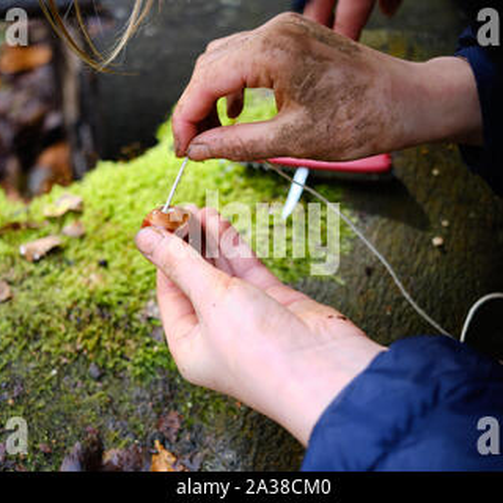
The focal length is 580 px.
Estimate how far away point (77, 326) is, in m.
0.29
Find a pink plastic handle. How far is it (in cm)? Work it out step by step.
Position in the image: (340, 165)
Edges: (269, 161), (390, 165)
Apparent size = sqrt((390 - 269)**2 + (165 - 161)**2) = 121 px
True size ~ 7.2 cm
Distance = focal length * true size / apparent size = 580 * 7.2 / 121 = 34.5 cm
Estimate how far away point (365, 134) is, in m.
0.26
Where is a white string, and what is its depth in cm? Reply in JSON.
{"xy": [406, 291], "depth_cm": 32.4}
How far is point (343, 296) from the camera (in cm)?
32.0
